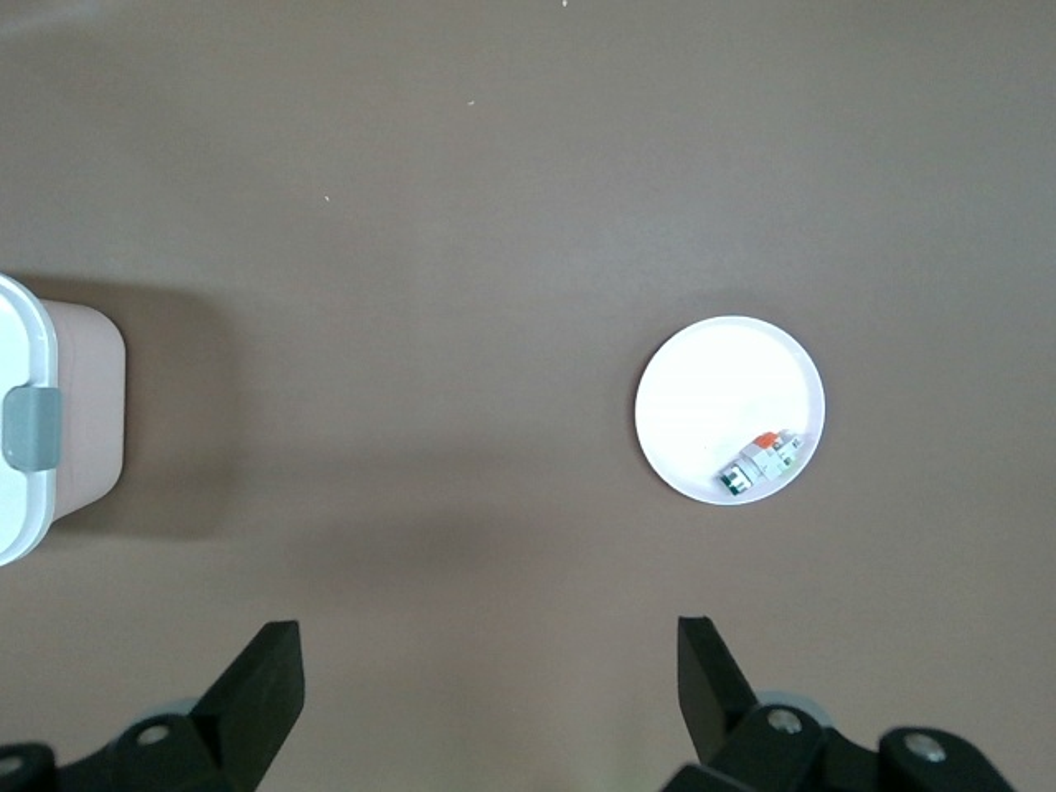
Query: Teleop here, how wide is the white plate so I can set the jaws? Use a full sentence.
Result: The true width of the white plate is 184 mm.
